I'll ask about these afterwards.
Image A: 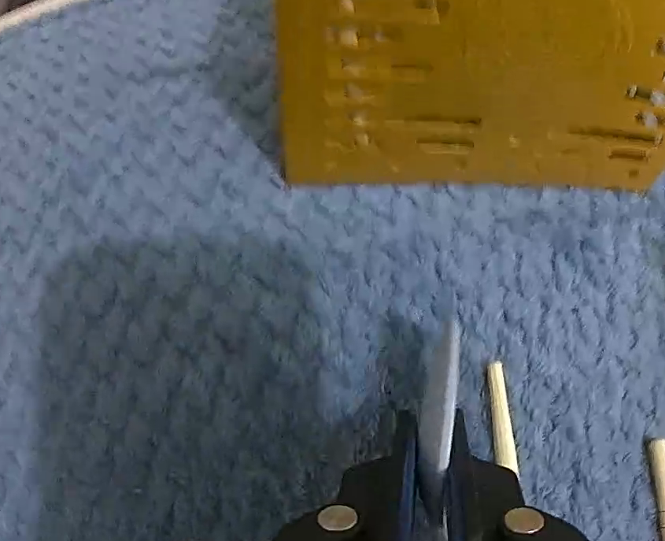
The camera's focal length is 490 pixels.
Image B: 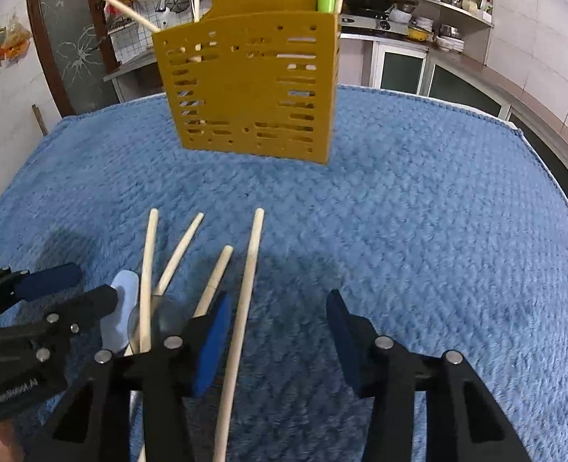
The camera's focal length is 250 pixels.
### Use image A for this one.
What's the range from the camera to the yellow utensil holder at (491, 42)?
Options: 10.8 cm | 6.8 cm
10.8 cm

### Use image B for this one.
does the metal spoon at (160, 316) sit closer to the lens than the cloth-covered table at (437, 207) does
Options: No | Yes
Yes

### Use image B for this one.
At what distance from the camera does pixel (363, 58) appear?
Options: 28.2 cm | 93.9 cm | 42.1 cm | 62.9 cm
93.9 cm

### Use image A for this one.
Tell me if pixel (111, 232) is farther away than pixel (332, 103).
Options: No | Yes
Yes

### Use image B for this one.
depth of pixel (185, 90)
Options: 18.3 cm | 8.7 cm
18.3 cm

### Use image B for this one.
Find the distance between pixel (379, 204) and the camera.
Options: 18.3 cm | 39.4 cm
18.3 cm

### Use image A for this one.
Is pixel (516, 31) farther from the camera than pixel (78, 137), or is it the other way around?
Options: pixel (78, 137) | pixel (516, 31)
pixel (78, 137)

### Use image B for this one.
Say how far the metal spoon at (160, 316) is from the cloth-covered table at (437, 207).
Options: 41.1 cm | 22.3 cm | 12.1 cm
22.3 cm

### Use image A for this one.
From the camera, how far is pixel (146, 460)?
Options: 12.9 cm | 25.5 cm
12.9 cm

